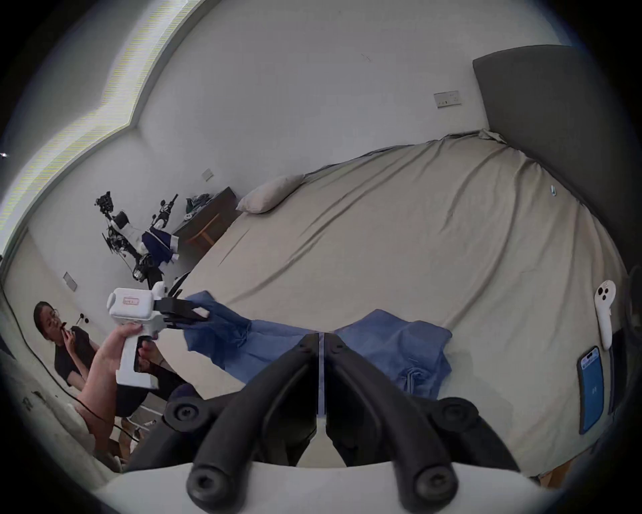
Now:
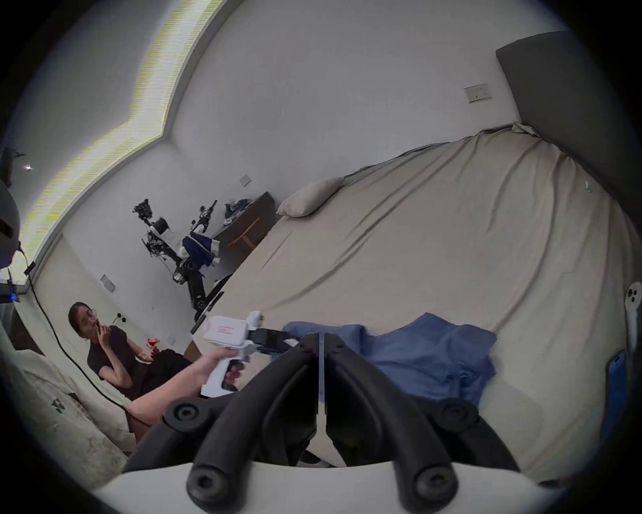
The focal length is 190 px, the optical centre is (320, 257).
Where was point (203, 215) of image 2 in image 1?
[163, 209]
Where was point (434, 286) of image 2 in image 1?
[385, 283]
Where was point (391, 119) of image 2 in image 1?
[357, 120]
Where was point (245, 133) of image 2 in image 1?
[211, 126]
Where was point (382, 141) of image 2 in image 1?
[346, 141]
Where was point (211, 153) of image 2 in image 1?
[175, 145]
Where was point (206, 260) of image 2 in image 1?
[165, 257]
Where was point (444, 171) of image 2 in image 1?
[404, 172]
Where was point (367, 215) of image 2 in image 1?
[324, 212]
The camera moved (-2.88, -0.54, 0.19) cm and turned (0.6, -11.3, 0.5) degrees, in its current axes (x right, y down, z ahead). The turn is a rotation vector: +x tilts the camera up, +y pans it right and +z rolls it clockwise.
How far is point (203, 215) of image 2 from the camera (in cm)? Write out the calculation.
In image 1: (163, 209)
Lens distortion: too large to triangulate
Depth ≈ 150.9 cm
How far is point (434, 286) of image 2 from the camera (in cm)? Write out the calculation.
In image 1: (385, 283)
Lens distortion: too large to triangulate
Depth ≈ 36.3 cm
